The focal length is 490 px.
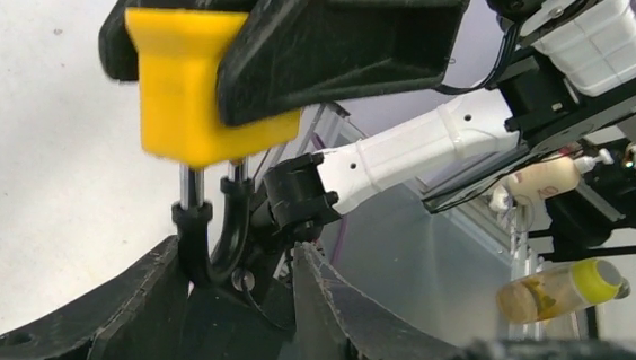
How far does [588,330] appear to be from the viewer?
2.540 meters

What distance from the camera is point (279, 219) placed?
1.753ft

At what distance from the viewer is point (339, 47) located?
120 millimetres

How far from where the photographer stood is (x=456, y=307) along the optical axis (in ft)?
2.657

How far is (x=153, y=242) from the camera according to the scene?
544 millimetres

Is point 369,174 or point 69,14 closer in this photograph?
point 369,174

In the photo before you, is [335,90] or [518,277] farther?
[518,277]

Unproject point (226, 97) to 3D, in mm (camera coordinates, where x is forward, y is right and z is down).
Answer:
(95, -18, -16)

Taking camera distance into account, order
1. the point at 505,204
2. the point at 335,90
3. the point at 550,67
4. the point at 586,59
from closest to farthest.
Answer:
the point at 335,90 < the point at 586,59 < the point at 550,67 < the point at 505,204

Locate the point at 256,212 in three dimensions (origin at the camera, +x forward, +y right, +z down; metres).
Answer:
(0.596, -0.077, 0.040)

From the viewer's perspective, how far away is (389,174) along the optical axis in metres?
0.516

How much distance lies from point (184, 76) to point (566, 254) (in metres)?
1.758

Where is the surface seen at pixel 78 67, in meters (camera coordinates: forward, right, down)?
(0.588, -0.303, -0.143)

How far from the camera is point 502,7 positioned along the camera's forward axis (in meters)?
0.273

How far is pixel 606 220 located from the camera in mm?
1439

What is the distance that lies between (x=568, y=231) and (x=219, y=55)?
65.17 inches

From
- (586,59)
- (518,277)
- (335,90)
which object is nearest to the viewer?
(335,90)

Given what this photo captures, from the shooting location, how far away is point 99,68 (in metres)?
0.606

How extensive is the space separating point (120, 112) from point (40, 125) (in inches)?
3.95

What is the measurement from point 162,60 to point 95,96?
54.9 centimetres

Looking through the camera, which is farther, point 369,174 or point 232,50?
point 369,174

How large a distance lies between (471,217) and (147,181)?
0.620 metres

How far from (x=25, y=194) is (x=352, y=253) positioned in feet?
1.443
